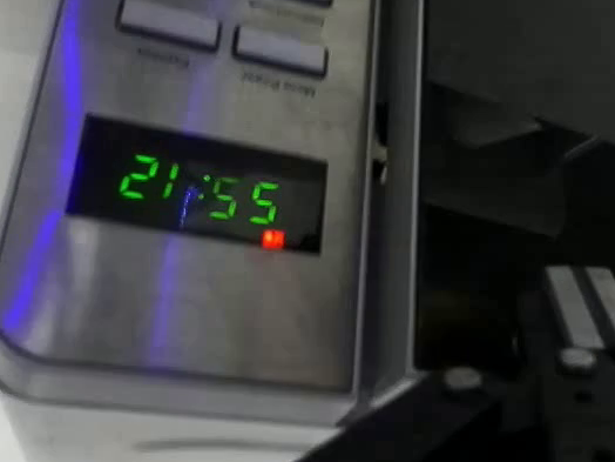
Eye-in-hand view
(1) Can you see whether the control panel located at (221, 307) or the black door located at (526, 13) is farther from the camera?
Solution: It would be the black door.
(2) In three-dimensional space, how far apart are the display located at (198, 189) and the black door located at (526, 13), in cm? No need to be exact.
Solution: The distance is about 10 centimetres.
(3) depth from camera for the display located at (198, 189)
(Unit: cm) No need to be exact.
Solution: About 18 centimetres from the camera.
